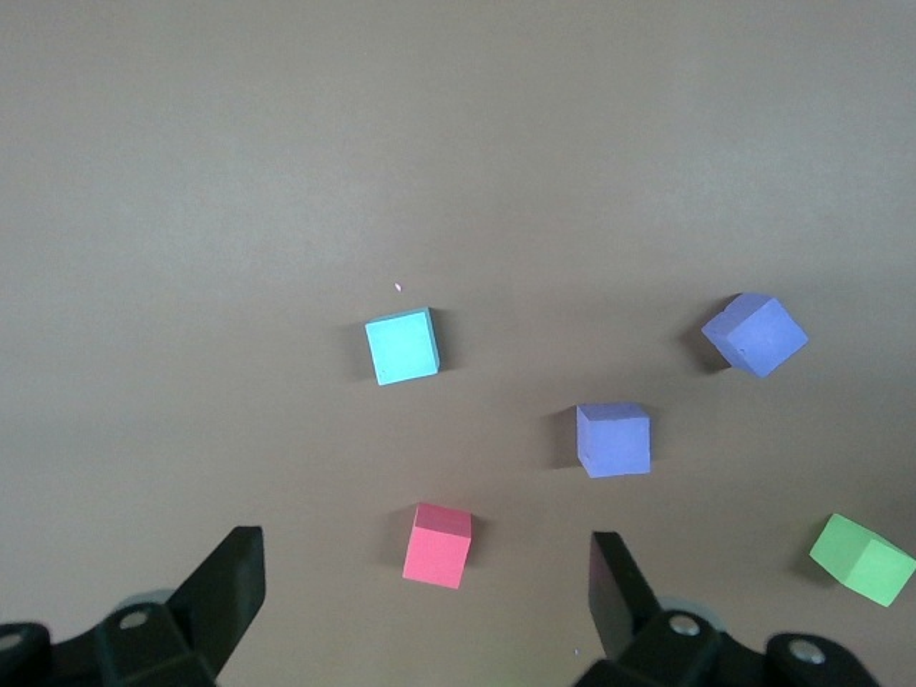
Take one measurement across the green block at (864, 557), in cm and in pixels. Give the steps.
Physical span ≈ 6.1 cm
Edge pixels: (848, 585), (877, 536)
Span in pixels = √((877 - 848)² + (585 - 536)²) = 57 px
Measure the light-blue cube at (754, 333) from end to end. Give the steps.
Physical span ≈ 7.9 cm
Edge pixels: (729, 303), (780, 364)
Span in pixels = √((780 - 729)² + (364 - 303)²) = 80 px
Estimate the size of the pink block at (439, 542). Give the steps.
Physical span ≈ 7.9 cm
Edge pixels: (431, 582), (447, 508)
Span in pixels = √((447 - 431)² + (582 - 508)²) = 76 px
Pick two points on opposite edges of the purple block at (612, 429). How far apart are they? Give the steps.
Physical span ≈ 7.5 cm
Edge pixels: (612, 404), (614, 476)
Span in pixels = √((614 - 612)² + (476 - 404)²) = 72 px
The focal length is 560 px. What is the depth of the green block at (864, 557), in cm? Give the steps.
Depth = focal length × physical span / span in pixels = 560 × 6.1 / 57 = 59.9 cm
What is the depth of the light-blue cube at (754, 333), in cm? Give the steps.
Depth = focal length × physical span / span in pixels = 560 × 7.9 / 80 = 55.3 cm
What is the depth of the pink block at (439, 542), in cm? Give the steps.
Depth = focal length × physical span / span in pixels = 560 × 7.9 / 76 = 58.2 cm
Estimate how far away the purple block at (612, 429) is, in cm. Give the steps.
Depth = focal length × physical span / span in pixels = 560 × 7.5 / 72 = 58.3 cm
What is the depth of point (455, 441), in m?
0.614
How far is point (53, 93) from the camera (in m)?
0.541
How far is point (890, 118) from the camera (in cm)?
56.5
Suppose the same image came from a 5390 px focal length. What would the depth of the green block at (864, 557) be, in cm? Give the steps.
Depth = focal length × physical span / span in pixels = 5390 × 6.1 / 57 = 576.8 cm
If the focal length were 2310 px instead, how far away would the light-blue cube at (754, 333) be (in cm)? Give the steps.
Depth = focal length × physical span / span in pixels = 2310 × 7.9 / 80 = 228.1 cm
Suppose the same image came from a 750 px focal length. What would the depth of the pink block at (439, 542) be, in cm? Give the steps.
Depth = focal length × physical span / span in pixels = 750 × 7.9 / 76 = 78.0 cm
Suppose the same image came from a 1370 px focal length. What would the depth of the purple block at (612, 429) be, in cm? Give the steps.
Depth = focal length × physical span / span in pixels = 1370 × 7.5 / 72 = 142.7 cm
